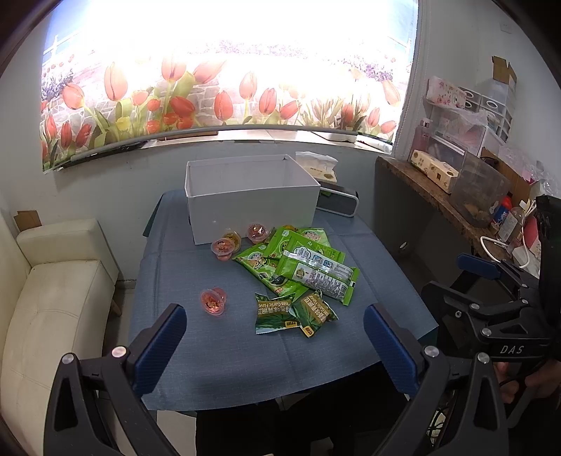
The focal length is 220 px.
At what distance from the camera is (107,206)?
0.668m

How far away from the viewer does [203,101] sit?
53.5cm

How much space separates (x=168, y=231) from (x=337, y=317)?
417 millimetres

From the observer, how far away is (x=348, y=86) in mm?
618

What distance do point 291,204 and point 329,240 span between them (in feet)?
0.419

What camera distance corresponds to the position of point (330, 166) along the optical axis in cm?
62.0

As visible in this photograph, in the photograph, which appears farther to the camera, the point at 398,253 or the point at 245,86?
the point at 398,253

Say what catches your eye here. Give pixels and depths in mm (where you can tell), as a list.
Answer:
- cream sofa (53, 291)
- blue cloth (216, 351): 287 mm
- open white box (250, 197): 424 mm
- cluttered shelf (457, 182): 508 mm

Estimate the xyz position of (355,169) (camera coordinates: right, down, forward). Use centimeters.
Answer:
(33.8, -31.5, 85.2)

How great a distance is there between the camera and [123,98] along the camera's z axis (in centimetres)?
42.2

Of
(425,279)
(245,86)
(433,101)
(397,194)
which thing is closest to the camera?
(245,86)

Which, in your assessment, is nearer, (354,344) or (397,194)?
(354,344)

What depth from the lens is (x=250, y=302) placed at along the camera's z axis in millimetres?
363

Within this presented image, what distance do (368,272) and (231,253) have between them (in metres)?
0.299

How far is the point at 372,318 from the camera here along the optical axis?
0.098m

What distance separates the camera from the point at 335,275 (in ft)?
1.259

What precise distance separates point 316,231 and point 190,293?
1.023ft

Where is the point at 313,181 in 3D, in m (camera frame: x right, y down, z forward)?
(0.087, -0.143, 0.488)
